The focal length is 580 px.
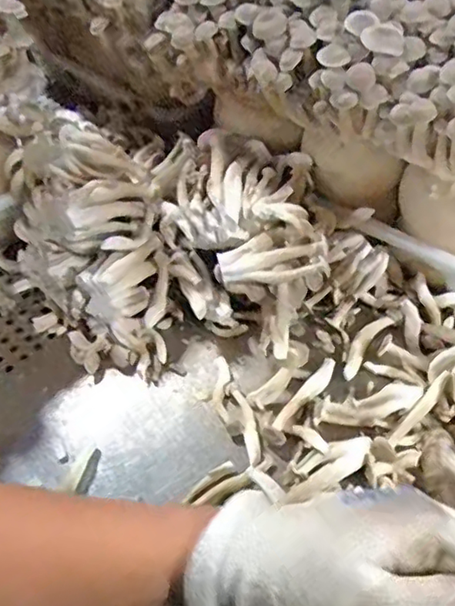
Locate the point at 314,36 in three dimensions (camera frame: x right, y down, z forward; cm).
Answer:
(9.1, -27.6, 59.1)

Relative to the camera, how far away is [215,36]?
2.131 ft

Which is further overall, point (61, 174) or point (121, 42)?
point (121, 42)

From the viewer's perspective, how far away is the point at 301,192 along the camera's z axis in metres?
0.72

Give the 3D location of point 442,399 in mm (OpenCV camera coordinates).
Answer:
(227, 102, 596)

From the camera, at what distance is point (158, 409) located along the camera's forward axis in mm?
683

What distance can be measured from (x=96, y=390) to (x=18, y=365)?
0.373 feet

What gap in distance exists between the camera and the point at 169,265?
0.71 metres

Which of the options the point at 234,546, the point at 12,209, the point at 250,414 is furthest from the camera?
the point at 12,209

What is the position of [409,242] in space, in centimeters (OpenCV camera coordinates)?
(22.2, -7.4, 69.0)

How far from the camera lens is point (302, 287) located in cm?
67.7

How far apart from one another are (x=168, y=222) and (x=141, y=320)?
0.12m

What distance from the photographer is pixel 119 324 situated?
28.00 inches

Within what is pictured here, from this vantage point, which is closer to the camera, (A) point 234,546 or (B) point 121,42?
(A) point 234,546

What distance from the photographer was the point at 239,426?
24.96 inches

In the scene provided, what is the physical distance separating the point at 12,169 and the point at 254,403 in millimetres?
439

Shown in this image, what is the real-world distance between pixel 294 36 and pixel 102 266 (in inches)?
13.20

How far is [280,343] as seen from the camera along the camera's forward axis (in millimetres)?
656

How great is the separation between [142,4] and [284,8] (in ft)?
0.71

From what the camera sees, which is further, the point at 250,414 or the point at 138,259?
the point at 138,259

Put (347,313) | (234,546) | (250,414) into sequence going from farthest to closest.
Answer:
(347,313), (250,414), (234,546)

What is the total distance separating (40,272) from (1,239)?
0.11 m

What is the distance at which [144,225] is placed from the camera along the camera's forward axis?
2.331 ft
